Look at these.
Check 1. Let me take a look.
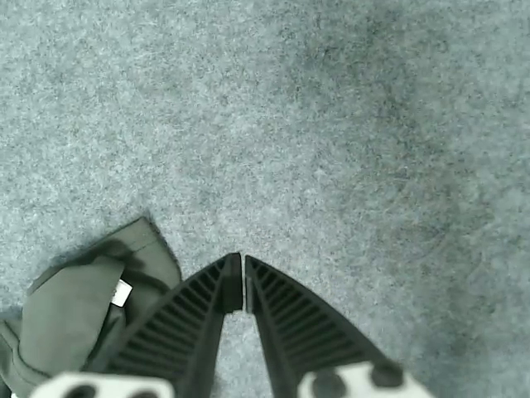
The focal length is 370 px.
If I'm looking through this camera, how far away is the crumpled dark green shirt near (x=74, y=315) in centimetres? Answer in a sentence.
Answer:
The distance between the lens and the crumpled dark green shirt near (x=74, y=315) is 22.9 centimeters.
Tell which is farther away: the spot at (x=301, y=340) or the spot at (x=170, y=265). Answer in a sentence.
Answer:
Comparing the spot at (x=170, y=265) and the spot at (x=301, y=340), the more distant object is the spot at (x=170, y=265).
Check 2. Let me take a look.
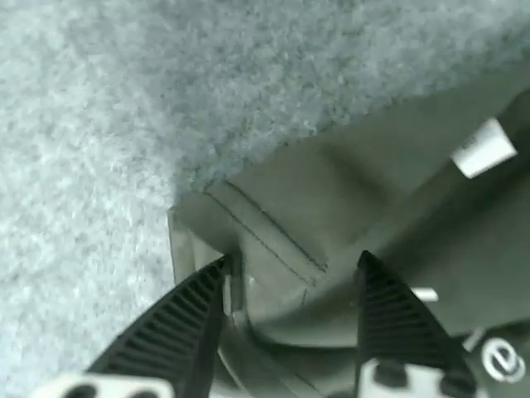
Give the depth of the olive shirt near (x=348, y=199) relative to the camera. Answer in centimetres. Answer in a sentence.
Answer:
By my estimate, the olive shirt near (x=348, y=199) is 12.1 centimeters from the camera.
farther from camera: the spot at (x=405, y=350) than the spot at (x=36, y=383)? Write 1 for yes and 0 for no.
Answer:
0
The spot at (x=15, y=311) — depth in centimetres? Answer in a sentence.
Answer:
The camera depth at the spot at (x=15, y=311) is 15.1 centimeters.
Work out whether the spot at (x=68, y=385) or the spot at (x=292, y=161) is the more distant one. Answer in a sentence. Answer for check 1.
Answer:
Of the spot at (x=68, y=385) and the spot at (x=292, y=161), the one sitting further away is the spot at (x=292, y=161).
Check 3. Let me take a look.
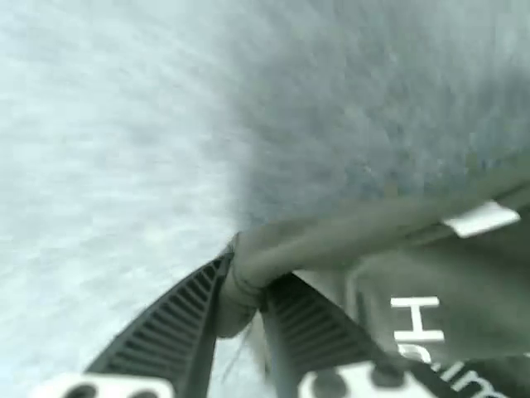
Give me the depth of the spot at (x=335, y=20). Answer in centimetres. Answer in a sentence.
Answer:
The spot at (x=335, y=20) has a depth from the camera of 15.0 centimeters.
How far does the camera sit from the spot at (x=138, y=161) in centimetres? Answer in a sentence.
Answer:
From the viewpoint of this photo, the spot at (x=138, y=161) is 18.2 centimeters away.
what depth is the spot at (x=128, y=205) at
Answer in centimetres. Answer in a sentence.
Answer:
The estimated depth of the spot at (x=128, y=205) from the camera is 18.9 centimeters.
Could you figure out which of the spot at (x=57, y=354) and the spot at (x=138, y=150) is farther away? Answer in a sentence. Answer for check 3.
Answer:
Checking the spot at (x=57, y=354) against the spot at (x=138, y=150), the farther from the camera turns out to be the spot at (x=57, y=354).
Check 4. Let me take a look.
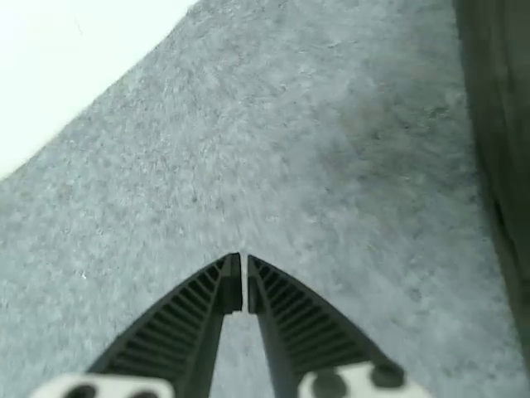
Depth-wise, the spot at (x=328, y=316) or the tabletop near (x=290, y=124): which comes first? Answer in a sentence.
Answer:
Comparing how far the spot at (x=328, y=316) and the tabletop near (x=290, y=124) are from the camera, the nearer is the spot at (x=328, y=316).
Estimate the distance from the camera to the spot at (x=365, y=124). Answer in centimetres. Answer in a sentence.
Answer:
The camera sees the spot at (x=365, y=124) at a depth of 20.9 centimeters.
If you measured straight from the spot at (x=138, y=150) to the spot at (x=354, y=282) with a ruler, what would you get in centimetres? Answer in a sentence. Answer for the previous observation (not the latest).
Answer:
The distance separating the spot at (x=138, y=150) and the spot at (x=354, y=282) is roughly 11.7 centimeters.
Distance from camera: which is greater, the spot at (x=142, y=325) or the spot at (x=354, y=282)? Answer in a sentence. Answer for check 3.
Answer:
Measured from the camera, the farther of the spot at (x=142, y=325) and the spot at (x=354, y=282) is the spot at (x=354, y=282).
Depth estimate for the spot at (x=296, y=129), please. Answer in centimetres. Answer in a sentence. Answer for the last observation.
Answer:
The range from the camera to the spot at (x=296, y=129) is 22.7 centimeters.
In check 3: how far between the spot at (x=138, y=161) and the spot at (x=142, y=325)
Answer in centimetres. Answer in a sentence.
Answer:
distance from the spot at (x=138, y=161) to the spot at (x=142, y=325) is roughly 10.6 centimeters
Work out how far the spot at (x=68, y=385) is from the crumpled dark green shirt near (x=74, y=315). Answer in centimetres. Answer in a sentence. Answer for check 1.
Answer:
Taking depth into account, the spot at (x=68, y=385) and the crumpled dark green shirt near (x=74, y=315) are 18.2 centimeters apart.
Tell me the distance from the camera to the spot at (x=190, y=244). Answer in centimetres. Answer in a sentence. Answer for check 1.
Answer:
The spot at (x=190, y=244) sits 25.6 centimeters from the camera.
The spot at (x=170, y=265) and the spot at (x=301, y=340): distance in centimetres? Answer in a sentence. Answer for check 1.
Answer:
Measured point to point, the spot at (x=170, y=265) and the spot at (x=301, y=340) are 18.5 centimeters apart.
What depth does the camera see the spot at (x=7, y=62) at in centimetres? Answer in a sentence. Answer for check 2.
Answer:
The depth of the spot at (x=7, y=62) is 11.6 centimeters.
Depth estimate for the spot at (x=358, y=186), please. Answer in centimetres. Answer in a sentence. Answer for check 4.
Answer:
Looking through the camera, the spot at (x=358, y=186) is about 20.7 centimeters away.
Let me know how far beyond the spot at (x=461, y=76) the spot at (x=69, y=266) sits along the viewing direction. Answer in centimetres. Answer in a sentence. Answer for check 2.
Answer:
Behind the spot at (x=461, y=76), at a greater camera distance, sits the spot at (x=69, y=266), by 2.4 centimeters.
